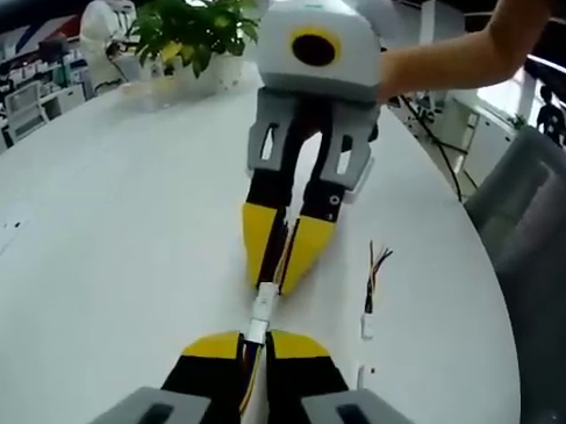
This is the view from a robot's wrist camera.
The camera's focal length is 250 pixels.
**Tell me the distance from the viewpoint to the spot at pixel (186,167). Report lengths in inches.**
11.6in

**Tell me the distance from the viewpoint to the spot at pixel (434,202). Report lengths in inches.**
11.2in

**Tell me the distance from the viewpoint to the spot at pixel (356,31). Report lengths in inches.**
3.8in

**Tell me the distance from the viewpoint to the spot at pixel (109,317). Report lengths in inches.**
5.2in

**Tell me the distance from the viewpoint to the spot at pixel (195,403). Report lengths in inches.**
1.8in

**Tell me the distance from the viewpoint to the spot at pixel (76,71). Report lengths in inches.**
100.1in

